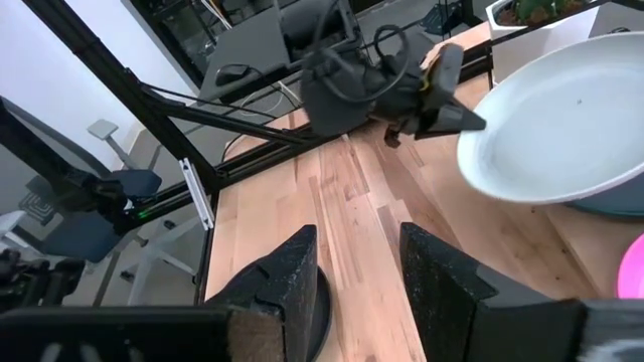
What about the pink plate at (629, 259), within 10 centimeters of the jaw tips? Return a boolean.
False
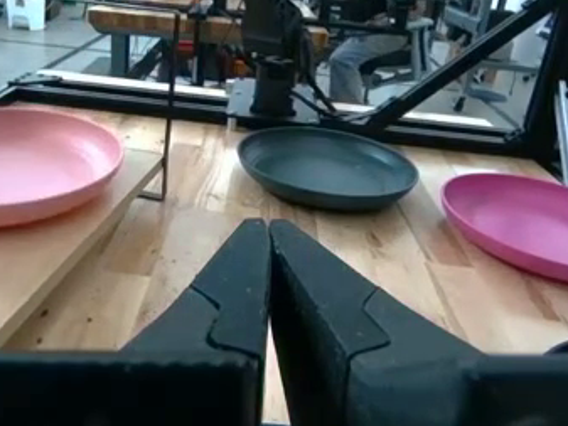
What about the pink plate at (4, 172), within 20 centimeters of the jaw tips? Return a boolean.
False
